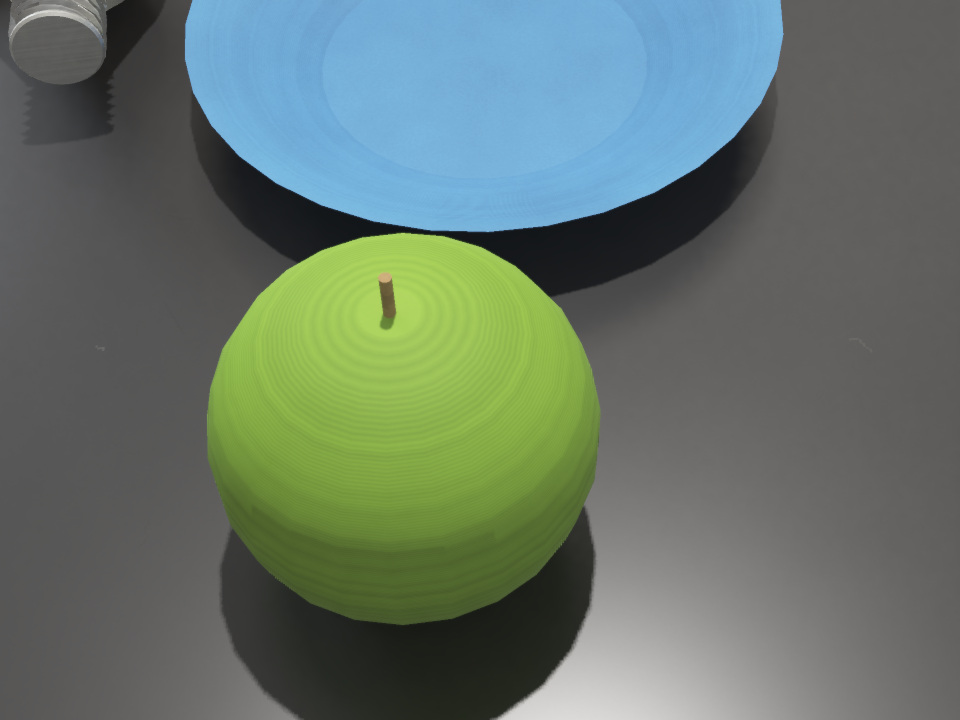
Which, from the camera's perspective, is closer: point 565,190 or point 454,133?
point 565,190

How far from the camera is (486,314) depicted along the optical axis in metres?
0.28

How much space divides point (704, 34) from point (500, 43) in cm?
5.9

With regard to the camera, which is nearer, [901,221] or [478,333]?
[478,333]

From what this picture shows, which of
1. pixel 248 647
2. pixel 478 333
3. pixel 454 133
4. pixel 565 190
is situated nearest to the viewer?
pixel 478 333

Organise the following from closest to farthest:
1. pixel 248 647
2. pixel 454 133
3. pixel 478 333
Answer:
pixel 478 333
pixel 248 647
pixel 454 133

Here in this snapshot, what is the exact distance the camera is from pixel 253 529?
283 mm

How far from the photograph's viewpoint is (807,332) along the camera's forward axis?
36.5 cm

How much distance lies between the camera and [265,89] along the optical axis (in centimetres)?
40.8

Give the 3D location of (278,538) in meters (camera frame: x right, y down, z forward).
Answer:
(-0.038, 0.034, 0.279)

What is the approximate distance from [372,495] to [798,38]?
23.2 centimetres

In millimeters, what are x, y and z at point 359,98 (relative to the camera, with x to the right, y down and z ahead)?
(-34, -74, 416)

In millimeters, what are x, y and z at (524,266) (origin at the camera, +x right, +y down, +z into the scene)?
(12, -24, 381)

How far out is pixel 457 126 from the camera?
408 millimetres

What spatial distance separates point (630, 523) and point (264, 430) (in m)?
0.10

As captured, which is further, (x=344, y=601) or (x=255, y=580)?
(x=255, y=580)

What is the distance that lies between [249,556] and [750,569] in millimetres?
112

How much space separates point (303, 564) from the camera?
0.28 metres

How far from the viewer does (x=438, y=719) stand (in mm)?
306

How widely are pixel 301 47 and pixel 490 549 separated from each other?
203 mm

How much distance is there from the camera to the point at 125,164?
409 millimetres

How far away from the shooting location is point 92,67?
403 mm

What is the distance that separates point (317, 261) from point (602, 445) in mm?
90
